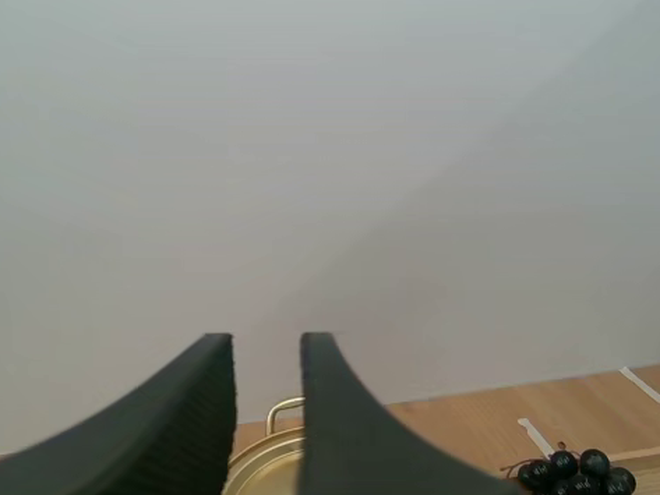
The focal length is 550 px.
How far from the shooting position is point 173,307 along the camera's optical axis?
1.734 ft

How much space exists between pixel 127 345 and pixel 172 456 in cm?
48.6

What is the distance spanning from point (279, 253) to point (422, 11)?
0.844ft

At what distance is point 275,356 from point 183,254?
14.4 cm

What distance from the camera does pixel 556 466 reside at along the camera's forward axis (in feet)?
1.436

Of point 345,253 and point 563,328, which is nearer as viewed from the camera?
point 345,253

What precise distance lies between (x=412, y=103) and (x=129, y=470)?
471mm

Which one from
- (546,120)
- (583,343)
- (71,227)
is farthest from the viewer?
(583,343)

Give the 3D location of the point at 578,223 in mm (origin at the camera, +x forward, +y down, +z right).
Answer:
(576, -26, 264)

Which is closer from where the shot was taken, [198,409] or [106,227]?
[198,409]

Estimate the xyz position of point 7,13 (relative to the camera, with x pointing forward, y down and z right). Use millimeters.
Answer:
(412, -184, -253)

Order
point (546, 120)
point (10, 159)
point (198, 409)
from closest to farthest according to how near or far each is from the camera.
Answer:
point (198, 409)
point (10, 159)
point (546, 120)

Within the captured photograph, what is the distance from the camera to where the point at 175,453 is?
0.085 meters

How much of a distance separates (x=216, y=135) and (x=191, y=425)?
413mm

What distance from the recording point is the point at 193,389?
0.314ft

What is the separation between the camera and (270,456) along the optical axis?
1.431ft

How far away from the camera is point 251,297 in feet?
1.771

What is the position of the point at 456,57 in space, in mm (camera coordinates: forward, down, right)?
(490, -175, 117)

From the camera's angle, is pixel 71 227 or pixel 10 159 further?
pixel 71 227

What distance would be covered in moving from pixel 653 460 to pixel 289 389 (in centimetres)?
34.7

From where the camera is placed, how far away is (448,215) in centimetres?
54.6

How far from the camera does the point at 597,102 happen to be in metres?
0.531

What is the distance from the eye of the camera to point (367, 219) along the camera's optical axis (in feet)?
1.746
